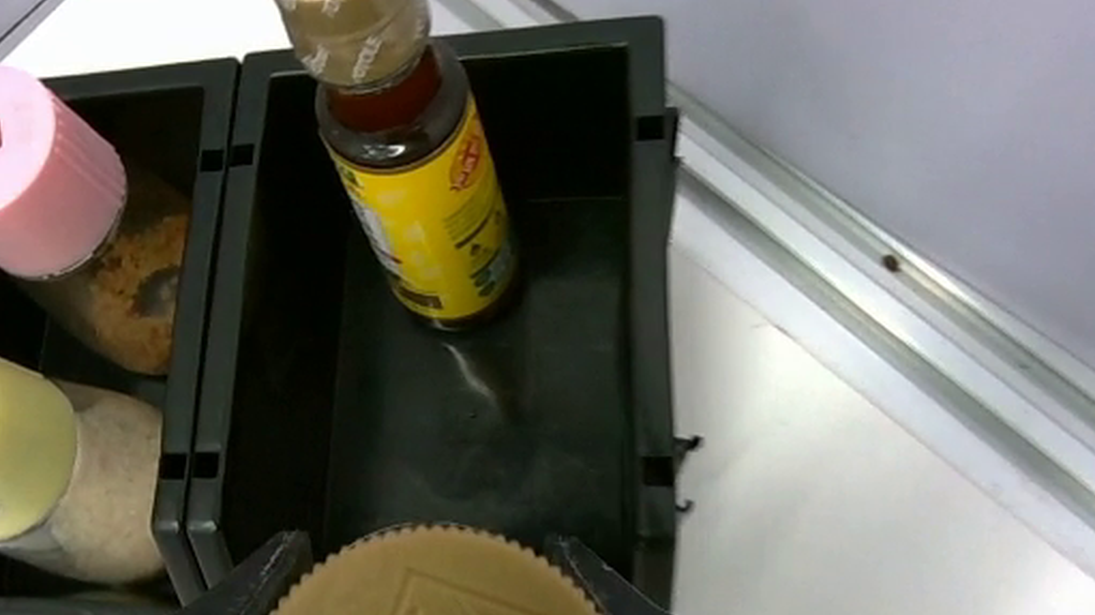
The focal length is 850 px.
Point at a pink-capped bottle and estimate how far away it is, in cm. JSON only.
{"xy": [1, 161], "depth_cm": 21.6}
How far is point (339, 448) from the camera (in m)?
0.293
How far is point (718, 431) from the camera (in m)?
0.273
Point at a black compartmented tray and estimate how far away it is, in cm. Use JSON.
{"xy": [354, 418], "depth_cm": 29.5}
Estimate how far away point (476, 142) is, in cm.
20.8
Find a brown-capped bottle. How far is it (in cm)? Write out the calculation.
Position in the image: (401, 129)
Opposite edges: (326, 140), (467, 89)
Apparent size = √((467 - 326)² + (140 - 89)²) = 150 px
Real size ≈ 3.4 cm
Distance from the camera = focal length × real size / apparent size = 850 × 3.4 / 150 = 19.3 cm
